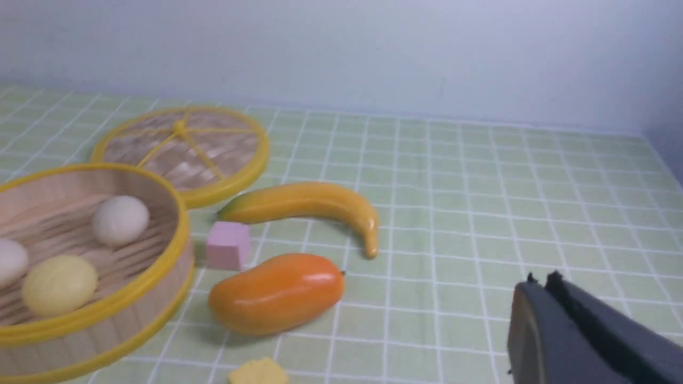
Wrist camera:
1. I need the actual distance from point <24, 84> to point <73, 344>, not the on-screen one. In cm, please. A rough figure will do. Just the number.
60
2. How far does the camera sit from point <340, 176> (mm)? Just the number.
627
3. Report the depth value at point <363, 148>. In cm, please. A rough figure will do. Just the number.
68
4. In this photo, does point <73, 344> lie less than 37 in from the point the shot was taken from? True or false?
True
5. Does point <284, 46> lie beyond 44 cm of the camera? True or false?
True
